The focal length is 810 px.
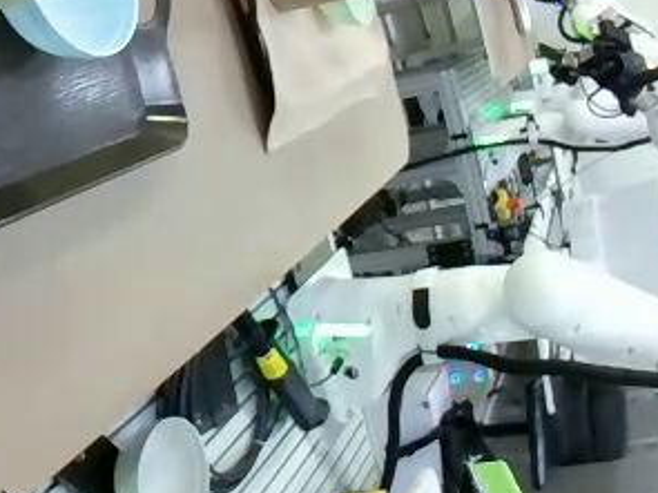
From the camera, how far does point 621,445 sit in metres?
3.250

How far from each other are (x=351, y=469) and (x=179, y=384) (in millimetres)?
520

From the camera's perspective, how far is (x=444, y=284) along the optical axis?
3.723 feet

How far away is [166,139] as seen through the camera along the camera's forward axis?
1.951 ft

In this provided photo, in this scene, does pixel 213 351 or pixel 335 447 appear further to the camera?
pixel 335 447

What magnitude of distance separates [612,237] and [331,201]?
6.299 ft

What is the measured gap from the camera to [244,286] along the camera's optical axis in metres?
0.724

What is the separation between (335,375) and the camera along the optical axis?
3.747 feet

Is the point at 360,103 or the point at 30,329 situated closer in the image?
the point at 30,329

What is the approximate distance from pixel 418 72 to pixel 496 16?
313 millimetres

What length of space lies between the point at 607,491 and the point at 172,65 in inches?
163.51

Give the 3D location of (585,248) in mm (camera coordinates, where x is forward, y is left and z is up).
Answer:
(2634, -863, -13)

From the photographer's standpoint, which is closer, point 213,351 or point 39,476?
point 39,476

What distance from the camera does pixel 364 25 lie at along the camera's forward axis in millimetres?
1079

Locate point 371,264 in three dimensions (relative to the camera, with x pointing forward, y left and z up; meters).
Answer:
(2.782, -0.147, -0.061)

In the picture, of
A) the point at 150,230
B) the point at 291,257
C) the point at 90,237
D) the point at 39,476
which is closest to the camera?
the point at 39,476

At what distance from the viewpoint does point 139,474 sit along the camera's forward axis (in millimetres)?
680

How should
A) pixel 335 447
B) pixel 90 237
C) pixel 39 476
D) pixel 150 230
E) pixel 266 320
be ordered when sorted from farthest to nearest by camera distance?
pixel 335 447 → pixel 266 320 → pixel 150 230 → pixel 90 237 → pixel 39 476

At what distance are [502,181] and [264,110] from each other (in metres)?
1.955

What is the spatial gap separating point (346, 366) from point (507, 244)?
1605 millimetres

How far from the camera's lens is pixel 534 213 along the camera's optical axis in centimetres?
286.1

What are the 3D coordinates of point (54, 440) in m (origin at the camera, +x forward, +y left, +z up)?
(0.478, 0.169, -0.124)

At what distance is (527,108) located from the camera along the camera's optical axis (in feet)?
9.926
